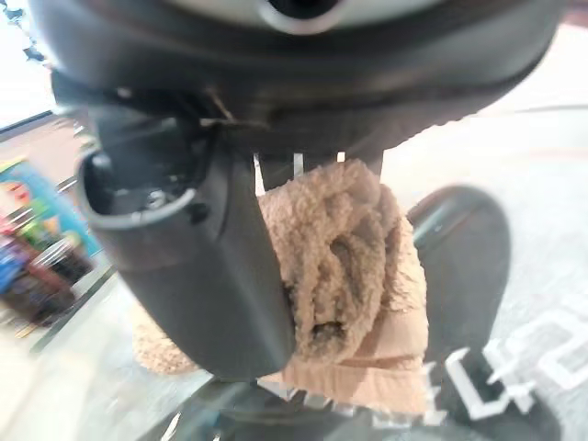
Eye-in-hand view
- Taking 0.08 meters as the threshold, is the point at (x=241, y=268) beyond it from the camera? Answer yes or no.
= no
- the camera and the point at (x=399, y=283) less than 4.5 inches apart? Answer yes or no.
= yes
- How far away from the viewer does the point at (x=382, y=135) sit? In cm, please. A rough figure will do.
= 6
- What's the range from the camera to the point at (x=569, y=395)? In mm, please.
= 90
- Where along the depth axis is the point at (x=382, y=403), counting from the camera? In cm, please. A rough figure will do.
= 9
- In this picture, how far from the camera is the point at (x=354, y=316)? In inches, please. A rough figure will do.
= 3
